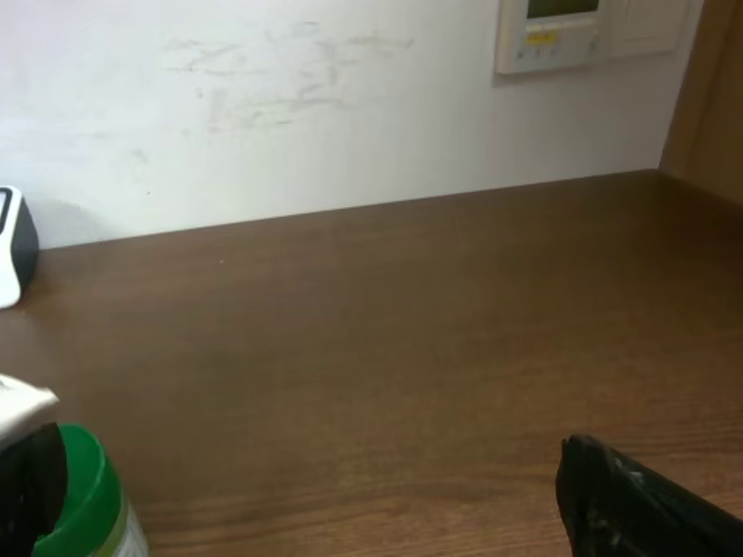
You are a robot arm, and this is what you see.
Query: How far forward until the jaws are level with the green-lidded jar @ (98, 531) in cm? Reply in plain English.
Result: 5.7 cm more.
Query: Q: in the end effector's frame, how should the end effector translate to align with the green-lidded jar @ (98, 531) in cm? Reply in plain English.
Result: That's 7.5 cm left and 9.3 cm down.
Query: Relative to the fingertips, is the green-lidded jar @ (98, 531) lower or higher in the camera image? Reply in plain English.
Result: In the camera image, the green-lidded jar @ (98, 531) appears lower than the fingertips.
